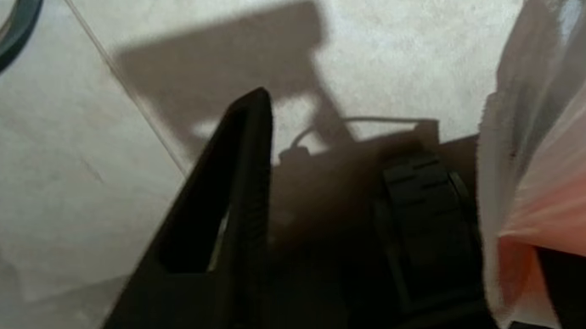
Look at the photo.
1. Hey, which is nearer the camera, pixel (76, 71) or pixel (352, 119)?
pixel (76, 71)
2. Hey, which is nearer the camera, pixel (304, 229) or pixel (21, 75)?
pixel (21, 75)
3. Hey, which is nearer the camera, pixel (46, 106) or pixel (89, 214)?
pixel (46, 106)
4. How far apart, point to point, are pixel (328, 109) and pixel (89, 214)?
23.6 centimeters
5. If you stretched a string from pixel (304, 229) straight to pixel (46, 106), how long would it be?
27.6 centimeters
